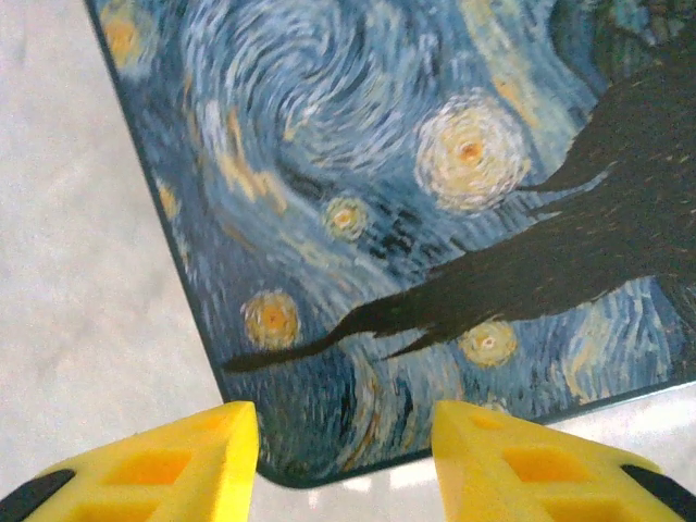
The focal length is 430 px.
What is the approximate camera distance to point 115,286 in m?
0.175

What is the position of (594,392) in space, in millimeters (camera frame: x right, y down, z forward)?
(53, 27, 89)

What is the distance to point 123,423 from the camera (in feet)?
0.588

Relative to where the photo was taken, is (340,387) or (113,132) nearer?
(340,387)

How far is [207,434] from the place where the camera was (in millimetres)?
75

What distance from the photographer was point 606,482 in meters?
0.059

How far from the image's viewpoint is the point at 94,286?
0.175m

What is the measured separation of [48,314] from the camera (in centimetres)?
17.8

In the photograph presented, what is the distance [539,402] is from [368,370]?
0.122 feet

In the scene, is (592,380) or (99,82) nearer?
(592,380)

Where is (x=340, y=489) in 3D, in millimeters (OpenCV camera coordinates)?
(0, 94, 175)

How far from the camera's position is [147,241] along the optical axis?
0.172 m

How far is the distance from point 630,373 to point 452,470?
0.142ft

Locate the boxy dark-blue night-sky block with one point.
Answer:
(358, 196)

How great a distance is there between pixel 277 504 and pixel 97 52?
19.8 centimetres

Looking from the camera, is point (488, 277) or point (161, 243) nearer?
point (488, 277)

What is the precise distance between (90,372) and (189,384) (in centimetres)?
4.3

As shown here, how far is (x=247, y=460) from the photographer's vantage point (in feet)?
0.279
